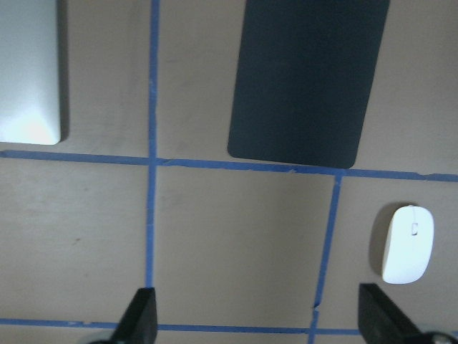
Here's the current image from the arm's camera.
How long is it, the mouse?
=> 10.8 cm.
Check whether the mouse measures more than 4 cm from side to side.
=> Yes.
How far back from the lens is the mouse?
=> 42.6 cm.
